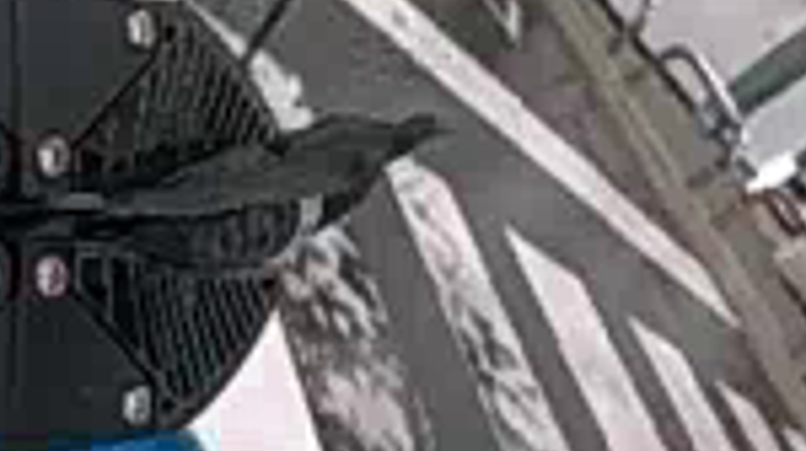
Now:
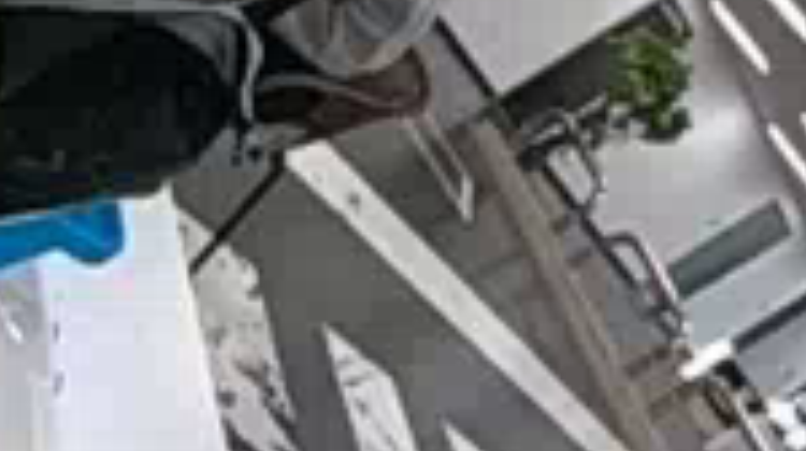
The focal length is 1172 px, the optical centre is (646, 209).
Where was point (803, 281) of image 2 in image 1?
out of view
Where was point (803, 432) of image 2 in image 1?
out of view
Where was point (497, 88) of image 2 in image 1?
out of view
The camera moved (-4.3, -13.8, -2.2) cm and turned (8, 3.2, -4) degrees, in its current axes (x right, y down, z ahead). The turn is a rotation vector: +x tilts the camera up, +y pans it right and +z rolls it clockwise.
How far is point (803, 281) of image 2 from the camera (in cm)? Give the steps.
Same point in image 1: out of view, so can't triangulate
Depth by eye ≈ 697.1 cm
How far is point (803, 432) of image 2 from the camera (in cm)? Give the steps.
Same point in image 1: out of view, so can't triangulate
Depth by eye ≈ 696.4 cm
